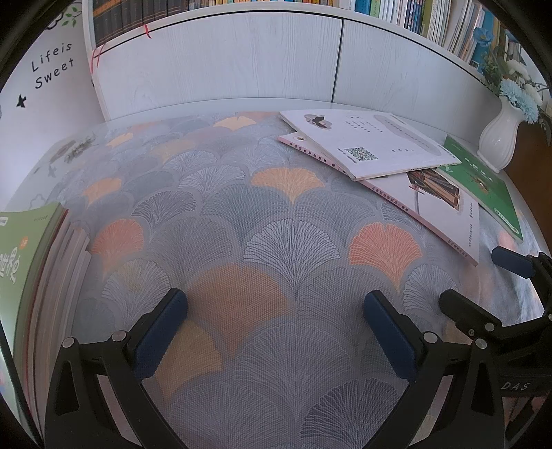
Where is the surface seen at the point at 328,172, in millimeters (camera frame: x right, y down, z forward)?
(47, -50, 175)

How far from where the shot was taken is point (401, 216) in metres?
0.146

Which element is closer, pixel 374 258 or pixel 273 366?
pixel 273 366

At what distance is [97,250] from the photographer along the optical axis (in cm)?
11.9

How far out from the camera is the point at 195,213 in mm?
143

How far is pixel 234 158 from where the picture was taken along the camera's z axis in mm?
187

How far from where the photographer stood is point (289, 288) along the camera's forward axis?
0.111m

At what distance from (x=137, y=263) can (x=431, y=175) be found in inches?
11.12

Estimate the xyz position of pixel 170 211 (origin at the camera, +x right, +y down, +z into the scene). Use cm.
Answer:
(-7.7, -1.4, 14.4)

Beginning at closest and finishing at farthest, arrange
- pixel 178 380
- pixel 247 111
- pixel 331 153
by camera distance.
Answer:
1. pixel 178 380
2. pixel 331 153
3. pixel 247 111

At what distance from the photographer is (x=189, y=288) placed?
4.28 inches

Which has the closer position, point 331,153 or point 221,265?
point 221,265

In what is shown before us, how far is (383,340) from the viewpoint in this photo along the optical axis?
0.249ft

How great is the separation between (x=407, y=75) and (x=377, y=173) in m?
0.300

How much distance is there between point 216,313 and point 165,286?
3.5 cm

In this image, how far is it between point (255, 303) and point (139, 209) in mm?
119

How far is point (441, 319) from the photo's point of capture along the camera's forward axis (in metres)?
0.096
